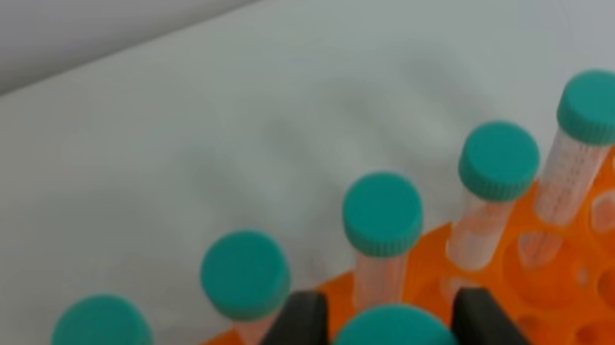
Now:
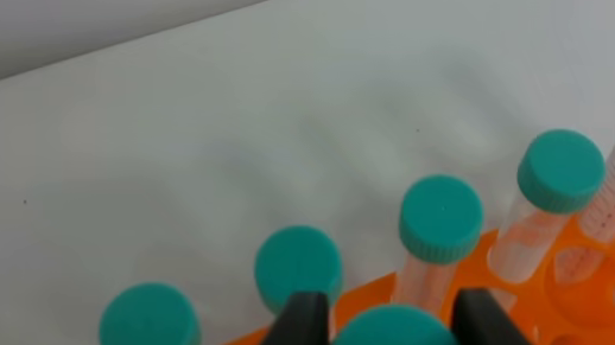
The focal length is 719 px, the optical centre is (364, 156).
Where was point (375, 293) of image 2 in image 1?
[337, 290]
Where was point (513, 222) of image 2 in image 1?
[464, 212]
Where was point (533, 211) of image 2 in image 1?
[479, 201]
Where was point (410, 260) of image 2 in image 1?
[358, 256]
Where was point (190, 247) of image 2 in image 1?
[163, 256]
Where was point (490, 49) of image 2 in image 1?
[451, 43]
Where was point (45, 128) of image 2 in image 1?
[18, 149]
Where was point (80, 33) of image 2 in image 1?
[47, 53]
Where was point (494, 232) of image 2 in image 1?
[449, 224]
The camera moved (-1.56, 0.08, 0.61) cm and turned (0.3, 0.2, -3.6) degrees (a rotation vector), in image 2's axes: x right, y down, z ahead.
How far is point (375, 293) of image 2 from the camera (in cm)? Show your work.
In image 1: (337, 290)
Lens distortion: small
Corrected for the turn = (337, 290) rotated by (-0.3, -0.2, 3.6) degrees = (326, 292)
Shift in x = 326 - 375 = -49 px
Pixels from centre = 326 - 364 = -38 px
Depth = (focal length * move right - pixels from centre * move ahead) / shift = (719 * (-1.56) - (-38) * 0.61) / (-49) = (-1121.64 - (-23.18)) / (-49) = -1098.46 / (-49) = 22.4 cm
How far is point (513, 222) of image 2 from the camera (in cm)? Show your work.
In image 1: (464, 212)
Lens distortion: small
Corrected for the turn = (464, 212) rotated by (-0.3, -0.2, 3.6) degrees = (458, 222)
Shift in x = 458 - 513 = -55 px
Pixels from centre = 458 - 364 = 94 px
Depth = (focal length * move right - pixels from centre * move ahead) / shift = (719 * (-1.56) - 94 * 0.61) / (-55) = (-1121.64 - 57.34) / (-55) = -1178.98 / (-55) = 21.4 cm
